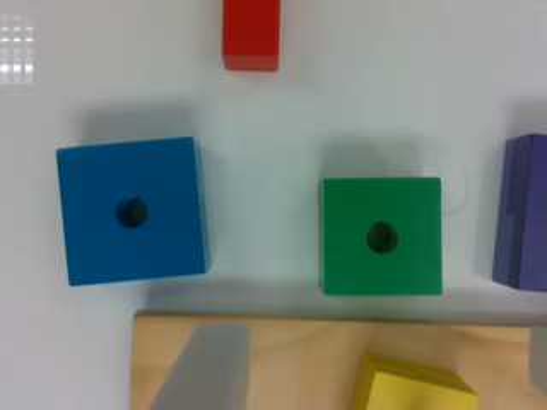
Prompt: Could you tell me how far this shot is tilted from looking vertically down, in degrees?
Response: about 1°

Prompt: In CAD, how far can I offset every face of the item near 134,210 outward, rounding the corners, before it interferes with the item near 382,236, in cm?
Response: about 6 centimeters

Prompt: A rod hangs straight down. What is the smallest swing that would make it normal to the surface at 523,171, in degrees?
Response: about 85°

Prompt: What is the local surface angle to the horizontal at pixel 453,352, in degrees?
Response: about 3°

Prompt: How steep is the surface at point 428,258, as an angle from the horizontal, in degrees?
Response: about 3°

